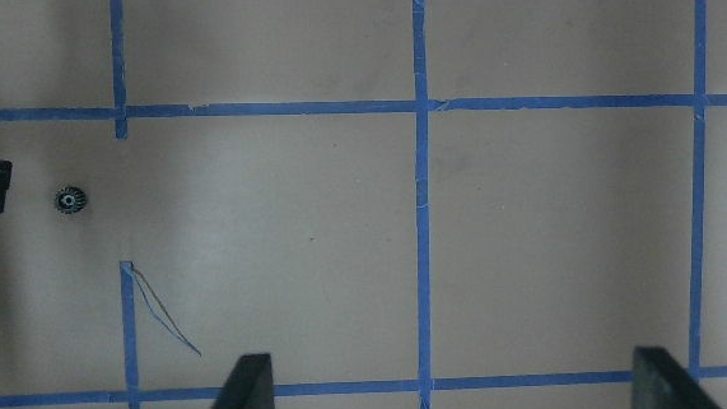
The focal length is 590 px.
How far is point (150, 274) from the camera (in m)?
0.49
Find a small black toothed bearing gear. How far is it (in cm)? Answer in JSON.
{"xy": [69, 200], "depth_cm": 48.3}
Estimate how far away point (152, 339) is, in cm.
49.7
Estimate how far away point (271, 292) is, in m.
0.50
